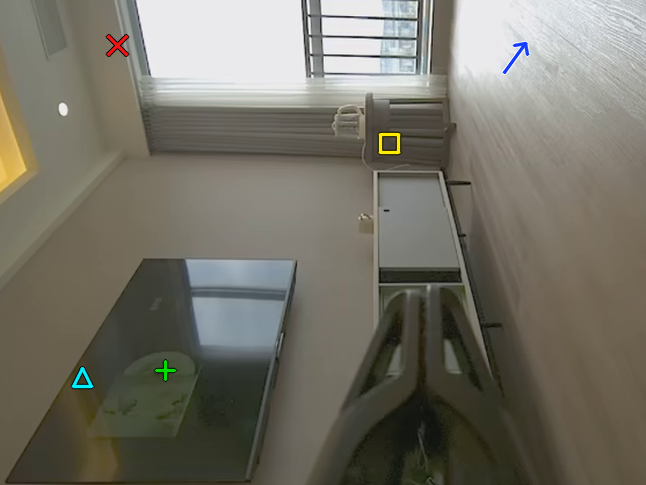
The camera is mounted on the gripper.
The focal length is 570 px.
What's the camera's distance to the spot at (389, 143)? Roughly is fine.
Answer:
About 3.1 metres.
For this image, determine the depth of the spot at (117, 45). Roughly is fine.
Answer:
About 3.7 metres.
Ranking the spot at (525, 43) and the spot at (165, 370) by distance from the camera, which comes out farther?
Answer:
The spot at (165, 370).
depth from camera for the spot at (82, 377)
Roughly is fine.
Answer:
About 2.1 metres.
